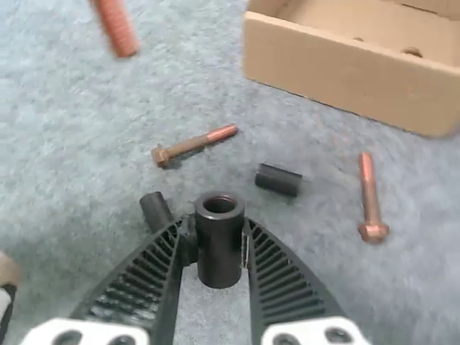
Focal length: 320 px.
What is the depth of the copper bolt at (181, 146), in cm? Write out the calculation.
Real span ≈ 7.2 cm
Endpoints: (154, 159), (230, 124)
Apparent span = √((230 − 154)² + (159 − 124)²) = 84 px
Distance = focal length × real span ÷ apparent span = 320 × 7.2 ÷ 84 = 27.4 cm
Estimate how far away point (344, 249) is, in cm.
23.4
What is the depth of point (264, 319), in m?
0.081
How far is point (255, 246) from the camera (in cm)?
11.2
